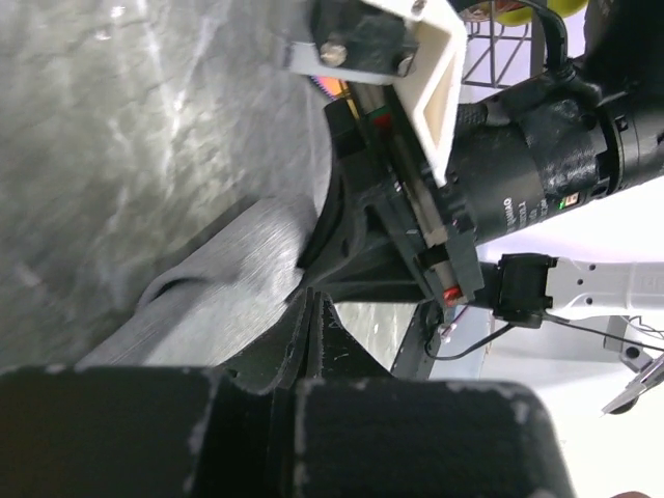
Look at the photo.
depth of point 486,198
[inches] 5.9 in.
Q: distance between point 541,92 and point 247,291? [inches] 5.9 in.
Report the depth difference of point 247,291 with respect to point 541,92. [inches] 2.1 in.
